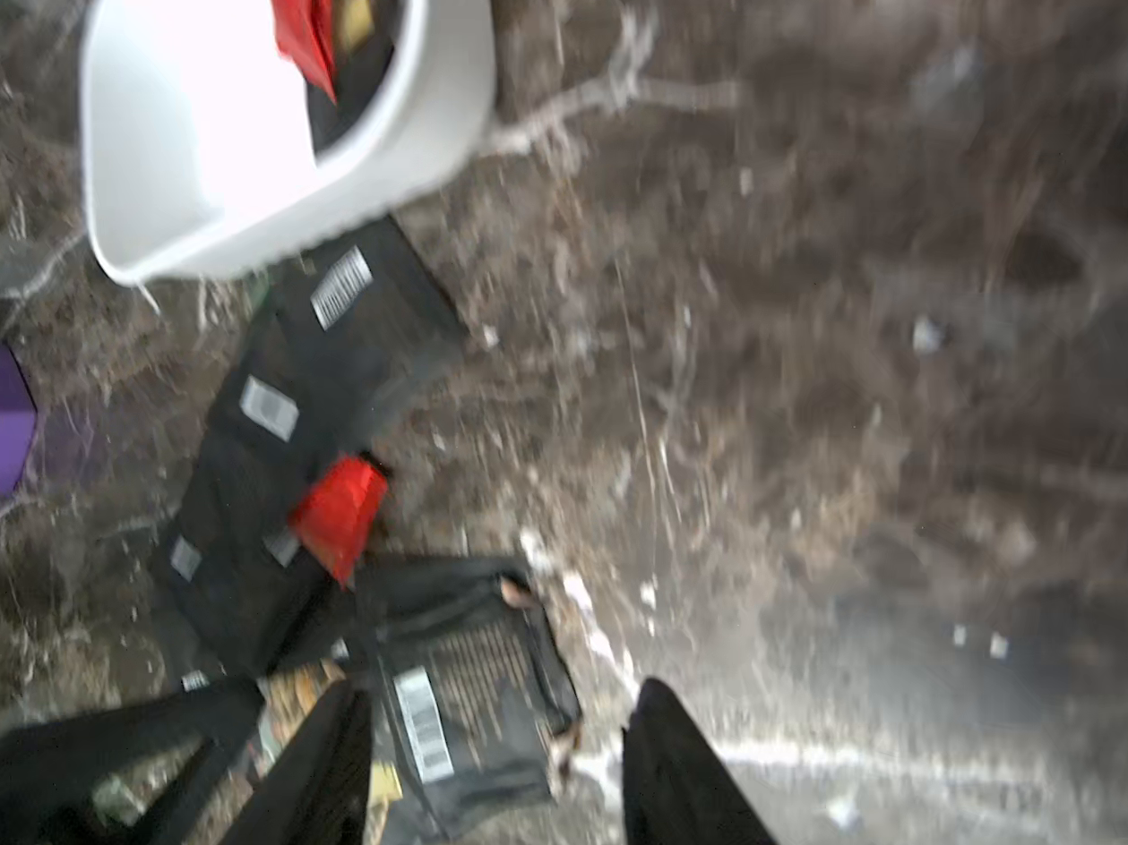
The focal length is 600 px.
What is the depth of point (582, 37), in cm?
23.5
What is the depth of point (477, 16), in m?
0.235
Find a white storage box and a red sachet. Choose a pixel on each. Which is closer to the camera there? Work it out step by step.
White storage box: at (212, 192), depth ≈ 37.0 cm
Red sachet: at (331, 516), depth ≈ 28.7 cm
Depths: 28.7 < 37.0
Closer: red sachet
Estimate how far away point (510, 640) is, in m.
0.241
